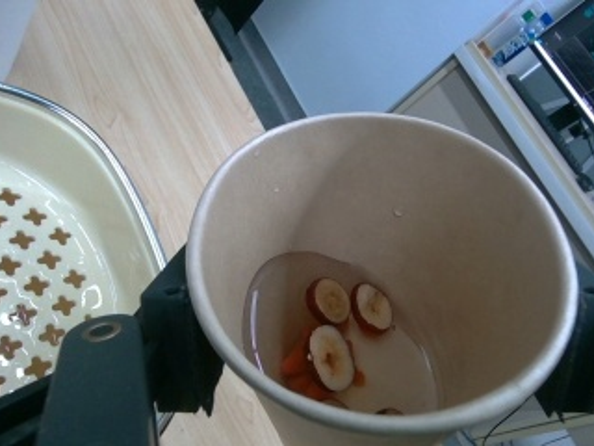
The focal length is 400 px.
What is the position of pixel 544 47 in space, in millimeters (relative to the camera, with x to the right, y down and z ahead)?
(967, -686, 1495)

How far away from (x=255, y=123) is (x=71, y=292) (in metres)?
0.354

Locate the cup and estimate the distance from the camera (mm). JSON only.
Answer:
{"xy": [418, 203], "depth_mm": 110}

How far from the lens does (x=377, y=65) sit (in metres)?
1.497

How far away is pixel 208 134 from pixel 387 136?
1.119ft

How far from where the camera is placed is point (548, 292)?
0.070m

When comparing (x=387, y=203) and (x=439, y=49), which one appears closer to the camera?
(x=387, y=203)

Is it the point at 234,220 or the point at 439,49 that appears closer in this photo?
the point at 234,220

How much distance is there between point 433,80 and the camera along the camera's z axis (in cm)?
137.5

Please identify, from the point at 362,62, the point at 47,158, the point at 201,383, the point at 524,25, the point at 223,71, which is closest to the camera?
the point at 201,383

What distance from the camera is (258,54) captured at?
1.831 metres

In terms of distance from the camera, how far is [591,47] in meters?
1.402

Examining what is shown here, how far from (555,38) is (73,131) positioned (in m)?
1.824

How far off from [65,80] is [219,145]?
0.139 metres

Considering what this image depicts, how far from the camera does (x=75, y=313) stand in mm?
152

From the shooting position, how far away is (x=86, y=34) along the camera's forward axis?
378mm

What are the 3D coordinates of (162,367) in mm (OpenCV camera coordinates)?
(-24, 25, 73)

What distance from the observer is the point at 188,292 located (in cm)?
7.3
